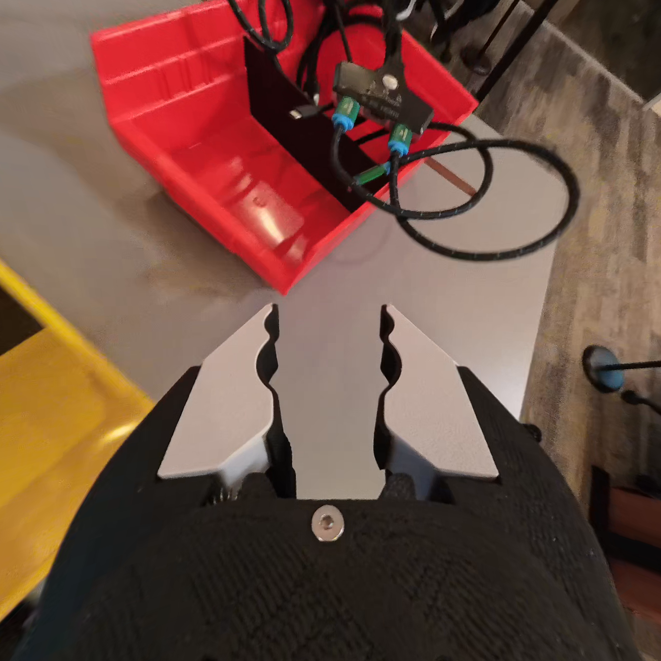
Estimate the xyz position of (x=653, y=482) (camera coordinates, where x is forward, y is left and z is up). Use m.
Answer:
(1.251, -1.456, -0.687)

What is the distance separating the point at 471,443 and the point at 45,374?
0.952ft

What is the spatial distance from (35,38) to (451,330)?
1.791ft

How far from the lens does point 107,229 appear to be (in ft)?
0.842

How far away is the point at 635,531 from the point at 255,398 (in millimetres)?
1713

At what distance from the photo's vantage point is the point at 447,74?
0.978ft

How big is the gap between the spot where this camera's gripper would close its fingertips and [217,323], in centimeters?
15.2

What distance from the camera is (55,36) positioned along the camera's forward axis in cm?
29.4

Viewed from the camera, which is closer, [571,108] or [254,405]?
[254,405]

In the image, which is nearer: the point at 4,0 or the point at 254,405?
the point at 254,405

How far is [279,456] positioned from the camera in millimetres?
244

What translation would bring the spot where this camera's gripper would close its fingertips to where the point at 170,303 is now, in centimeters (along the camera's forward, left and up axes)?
(10.1, 14.6, 1.1)

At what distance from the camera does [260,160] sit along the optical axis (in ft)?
1.061

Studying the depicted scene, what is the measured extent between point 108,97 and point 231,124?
13.5 centimetres

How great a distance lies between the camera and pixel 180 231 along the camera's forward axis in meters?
0.276

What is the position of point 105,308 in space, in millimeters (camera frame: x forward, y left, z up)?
(238, 193, 19)

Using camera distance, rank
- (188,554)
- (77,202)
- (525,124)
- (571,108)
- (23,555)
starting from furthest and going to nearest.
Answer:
(571,108) → (525,124) → (77,202) → (23,555) → (188,554)

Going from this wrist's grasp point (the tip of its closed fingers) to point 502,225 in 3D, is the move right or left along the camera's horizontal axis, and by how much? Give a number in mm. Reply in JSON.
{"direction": "right", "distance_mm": 259}

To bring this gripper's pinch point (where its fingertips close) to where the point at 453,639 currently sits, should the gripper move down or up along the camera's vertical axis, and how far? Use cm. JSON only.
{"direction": "down", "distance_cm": 5.6}

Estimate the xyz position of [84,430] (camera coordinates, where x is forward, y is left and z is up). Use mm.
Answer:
(209, 186, -76)

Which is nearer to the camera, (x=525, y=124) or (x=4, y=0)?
(x=4, y=0)

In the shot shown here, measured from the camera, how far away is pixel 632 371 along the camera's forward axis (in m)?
1.485

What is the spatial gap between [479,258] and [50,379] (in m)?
0.331

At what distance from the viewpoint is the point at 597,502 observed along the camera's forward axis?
117.1 centimetres

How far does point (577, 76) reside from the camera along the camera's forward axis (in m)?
2.333

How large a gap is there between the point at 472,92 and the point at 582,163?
0.937 metres

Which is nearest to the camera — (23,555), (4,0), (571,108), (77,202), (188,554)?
(188,554)
